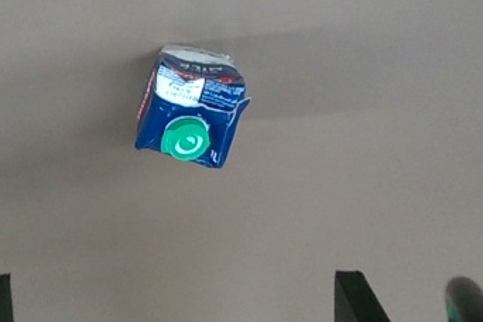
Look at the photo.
Compute the distance from the fingertips to the green cap at <185, 137>. Round it. Tell me briefly. Around 9 inches to the green cap at <185, 137>.
